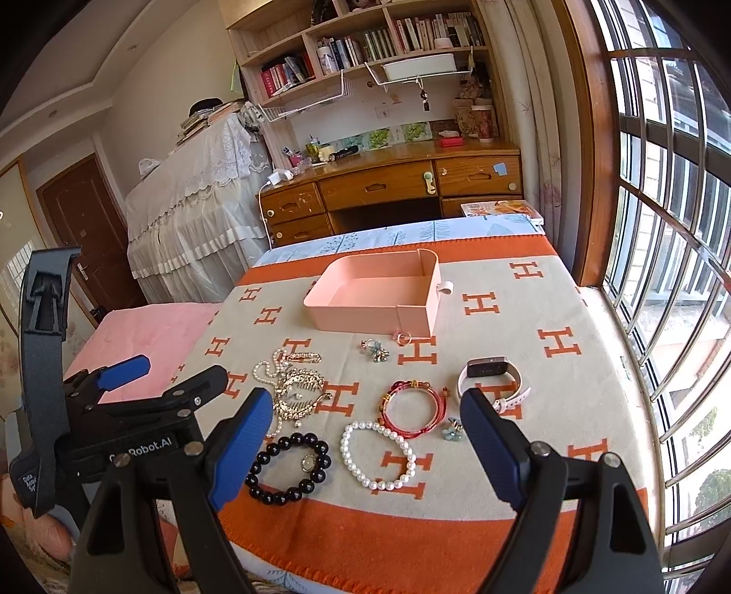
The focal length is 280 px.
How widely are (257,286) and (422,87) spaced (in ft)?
3.471

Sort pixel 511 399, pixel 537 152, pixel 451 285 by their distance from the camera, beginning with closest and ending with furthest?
1. pixel 511 399
2. pixel 451 285
3. pixel 537 152

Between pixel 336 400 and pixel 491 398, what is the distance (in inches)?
6.55

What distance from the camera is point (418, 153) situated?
3.144ft

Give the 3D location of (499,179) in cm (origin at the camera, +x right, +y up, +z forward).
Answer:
(49.7, 50.8, 87.4)

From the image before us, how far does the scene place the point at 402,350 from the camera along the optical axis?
33.2 centimetres

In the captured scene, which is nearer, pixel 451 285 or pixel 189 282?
pixel 451 285

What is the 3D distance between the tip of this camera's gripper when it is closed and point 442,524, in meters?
0.154

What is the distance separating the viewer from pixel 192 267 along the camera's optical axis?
4.802ft

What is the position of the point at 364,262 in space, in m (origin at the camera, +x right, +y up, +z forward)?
(-0.003, 0.086, 0.448)

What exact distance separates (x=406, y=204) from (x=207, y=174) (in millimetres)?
1079

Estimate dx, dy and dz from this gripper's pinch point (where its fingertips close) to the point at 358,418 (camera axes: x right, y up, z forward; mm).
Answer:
(-9, -71, 148)

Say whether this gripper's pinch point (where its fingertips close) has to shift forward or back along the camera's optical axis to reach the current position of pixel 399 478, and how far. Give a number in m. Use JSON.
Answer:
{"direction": "forward", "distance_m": 0.089}

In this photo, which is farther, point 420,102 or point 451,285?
point 420,102

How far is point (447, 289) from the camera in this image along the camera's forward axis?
352mm

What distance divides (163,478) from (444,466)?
0.727ft

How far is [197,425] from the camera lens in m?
0.109

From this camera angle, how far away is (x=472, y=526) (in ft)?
0.544

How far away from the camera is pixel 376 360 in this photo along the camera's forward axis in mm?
330

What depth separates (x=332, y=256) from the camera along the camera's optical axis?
1.884 ft

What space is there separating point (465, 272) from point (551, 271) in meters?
0.141

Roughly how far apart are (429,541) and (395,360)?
0.671 ft

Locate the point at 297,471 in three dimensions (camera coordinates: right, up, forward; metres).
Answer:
(-0.069, -0.158, 0.244)

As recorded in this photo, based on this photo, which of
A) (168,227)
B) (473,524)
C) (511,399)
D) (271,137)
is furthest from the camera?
(168,227)

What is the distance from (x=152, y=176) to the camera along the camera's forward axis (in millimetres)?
1391

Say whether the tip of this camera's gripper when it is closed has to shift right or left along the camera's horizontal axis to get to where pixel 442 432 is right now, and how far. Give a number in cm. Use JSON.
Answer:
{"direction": "right", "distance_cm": 7.0}

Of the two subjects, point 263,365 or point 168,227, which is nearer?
point 263,365
